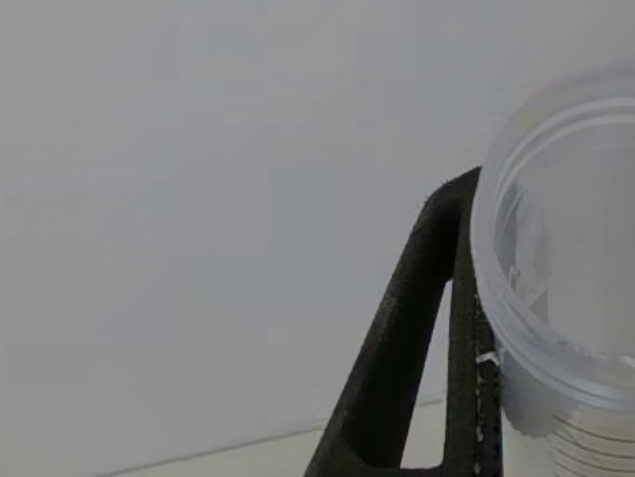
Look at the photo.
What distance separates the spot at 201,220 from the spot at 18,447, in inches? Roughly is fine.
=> 4 in
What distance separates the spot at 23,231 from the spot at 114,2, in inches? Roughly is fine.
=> 3 in
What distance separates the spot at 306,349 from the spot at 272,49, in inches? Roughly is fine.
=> 5 in
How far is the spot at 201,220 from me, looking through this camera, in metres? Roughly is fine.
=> 0.26 m
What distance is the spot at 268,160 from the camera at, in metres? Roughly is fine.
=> 0.25 m
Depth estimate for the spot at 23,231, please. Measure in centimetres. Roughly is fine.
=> 25 cm
